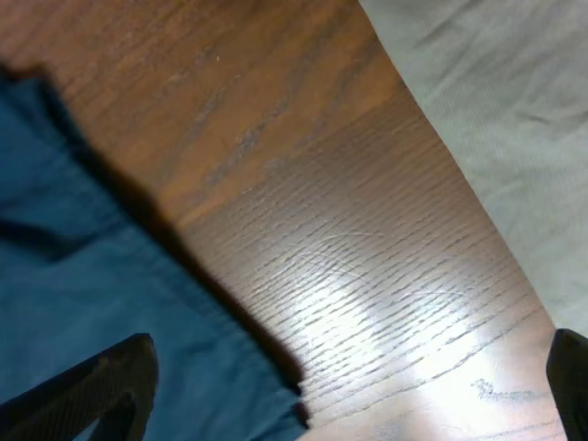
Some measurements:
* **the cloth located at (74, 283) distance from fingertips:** 0.22 m
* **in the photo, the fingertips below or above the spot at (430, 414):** above
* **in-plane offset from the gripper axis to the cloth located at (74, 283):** 0.17 m left, 0.06 m down
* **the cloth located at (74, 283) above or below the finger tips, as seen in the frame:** above
